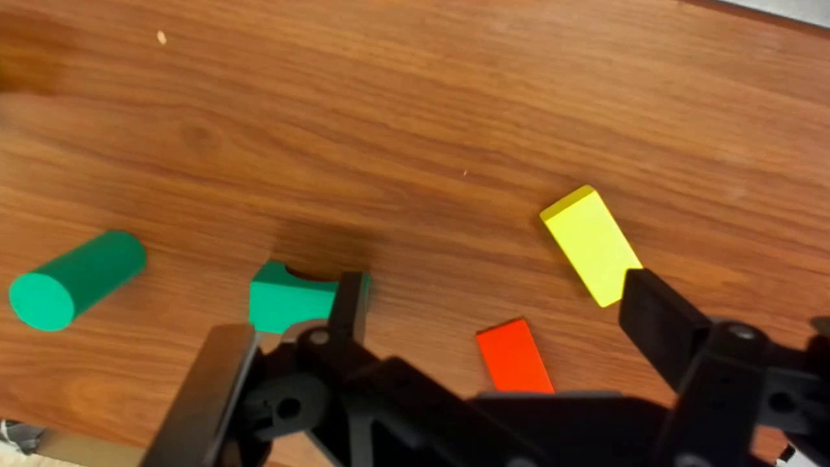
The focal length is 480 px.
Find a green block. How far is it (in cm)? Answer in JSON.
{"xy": [292, 300], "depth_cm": 25.1}
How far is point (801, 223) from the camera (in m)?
0.26
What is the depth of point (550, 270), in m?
0.27
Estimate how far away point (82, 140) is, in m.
0.26
